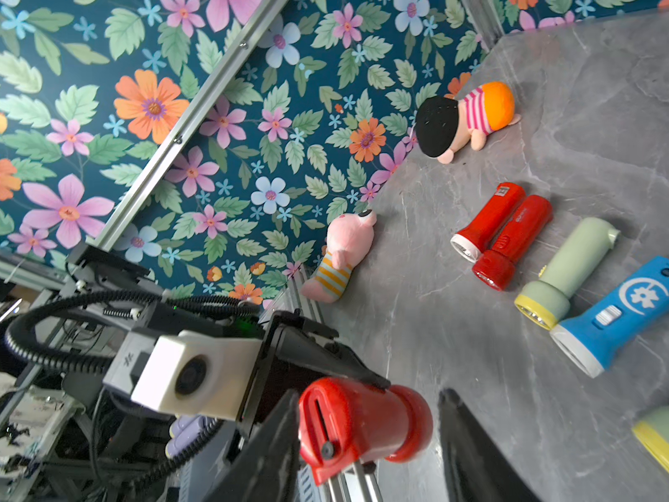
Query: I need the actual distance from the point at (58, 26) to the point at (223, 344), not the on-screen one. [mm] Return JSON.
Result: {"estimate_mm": 588}
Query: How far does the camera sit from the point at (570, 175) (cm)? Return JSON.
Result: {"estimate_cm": 34.5}
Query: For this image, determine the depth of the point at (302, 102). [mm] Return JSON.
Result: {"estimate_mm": 611}
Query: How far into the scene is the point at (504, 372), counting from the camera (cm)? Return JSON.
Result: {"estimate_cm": 30.3}
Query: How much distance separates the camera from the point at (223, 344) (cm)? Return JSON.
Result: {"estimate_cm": 20.2}
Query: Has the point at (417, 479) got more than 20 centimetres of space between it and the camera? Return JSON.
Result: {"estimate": true}
